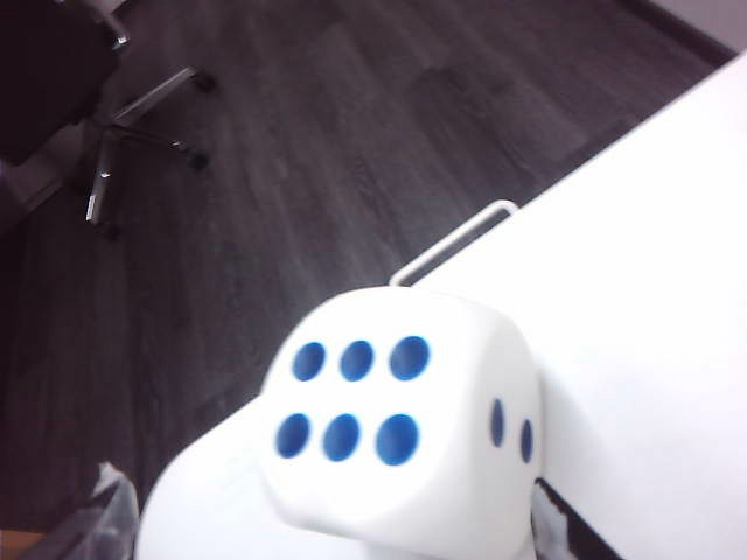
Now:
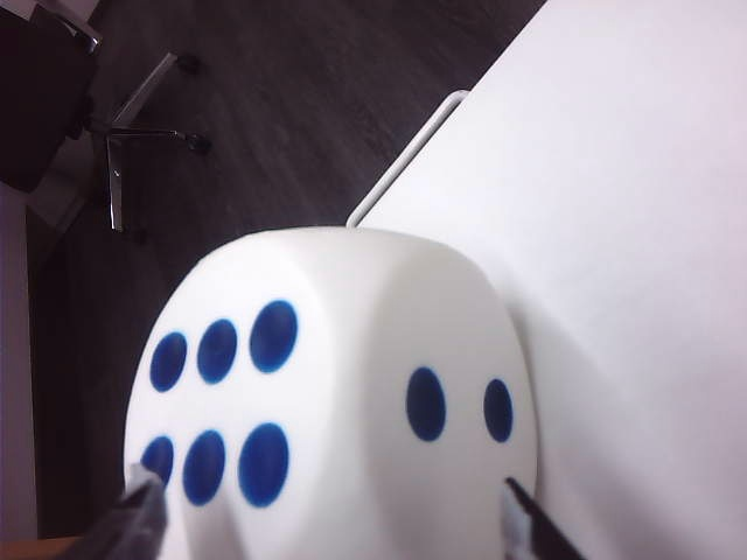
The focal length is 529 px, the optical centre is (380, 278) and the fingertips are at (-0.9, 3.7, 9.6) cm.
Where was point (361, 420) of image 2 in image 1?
[469, 423]
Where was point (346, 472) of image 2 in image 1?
[458, 454]
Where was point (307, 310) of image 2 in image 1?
[436, 346]
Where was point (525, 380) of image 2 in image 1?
[540, 424]
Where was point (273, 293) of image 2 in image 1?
[409, 331]
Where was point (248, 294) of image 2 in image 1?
[384, 328]
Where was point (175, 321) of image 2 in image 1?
[315, 334]
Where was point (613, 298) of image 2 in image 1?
[612, 380]
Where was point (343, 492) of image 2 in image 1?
[455, 466]
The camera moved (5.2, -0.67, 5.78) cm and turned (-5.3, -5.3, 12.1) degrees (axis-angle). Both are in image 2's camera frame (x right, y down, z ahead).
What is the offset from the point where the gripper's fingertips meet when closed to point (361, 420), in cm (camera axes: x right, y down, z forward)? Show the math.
Match in image 1: (469, 423)
Lens distortion: small
Without the rotation = (469, 423) rotated by (5.3, 5.3, -12.1) degrees = (541, 348)
Disparity in x = 541 - 361 = 180 px
Pixels from centre = 541 - 380 = 161 px
Depth = (focal length * move right - pixels from centre * move ahead) / disparity = (529 * 5.2 - 161 * 5.78) / 180 = (2750.8 - 930.58) / 180 = 1820.22 / 180 = 10.1 cm
Right of the camera = (x - centre x) * depth / focal length = (361 - 380) * 10.1 / 529 = -0.4 cm
Down from the camera = (y - centre y) * depth / focal length = (420 - 278) * 10.1 / 529 = 2.7 cm
From the fingertips = (right, down, depth) - fingertips = (-0.4, 2.7, 10.1) - (-0.9, 3.7, 9.6) = (0.5, -1.0, 0.5) cm
Would closing now pinch that exact spot? maybe
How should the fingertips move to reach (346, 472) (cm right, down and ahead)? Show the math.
Match in image 1: (458, 454)
Lens distortion: small
Without the rotation = (458, 454) rotated by (5.3, 5.3, -12.1) degrees = (536, 379)
Disparity in x = 536 - 346 = 190 px
Pixels from centre = 536 - 380 = 156 px
Depth = (focal length * move right - pixels from centre * move ahead) / disparity = (529 * 5.2 - 156 * 5.78) / 190 = (2750.8 - 901.68) / 190 = 1849.12 / 190 = 9.7 cm
Right of the camera = (x - centre x) * depth / focal length = (346 - 380) * 9.7 / 529 = -0.6 cm
Down from the camera = (y - centre y) * depth / focal length = (472 - 278) * 9.7 / 529 = 3.6 cm
From the fingertips = (right, down, depth) - fingertips = (-0.6, 3.6, 9.7) - (-0.9, 3.7, 9.6) = (0.3, -0.1, 0.1) cm
Would closing now pinch that exact spot? yes
